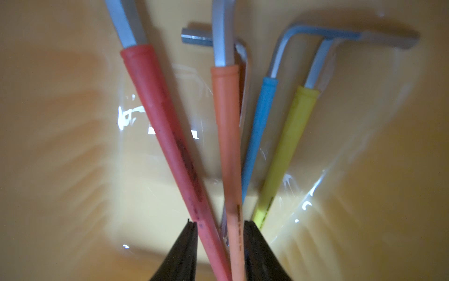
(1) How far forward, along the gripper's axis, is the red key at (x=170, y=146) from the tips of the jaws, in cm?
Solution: 1.0 centimetres.
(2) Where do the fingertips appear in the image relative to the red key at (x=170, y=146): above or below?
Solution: Below.
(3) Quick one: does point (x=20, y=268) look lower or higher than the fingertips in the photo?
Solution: Lower.
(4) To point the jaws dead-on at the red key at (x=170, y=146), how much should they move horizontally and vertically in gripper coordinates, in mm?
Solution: 28 millimetres to the left, 48 millimetres up.
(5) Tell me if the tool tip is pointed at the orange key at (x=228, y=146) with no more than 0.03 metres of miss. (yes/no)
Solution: No.
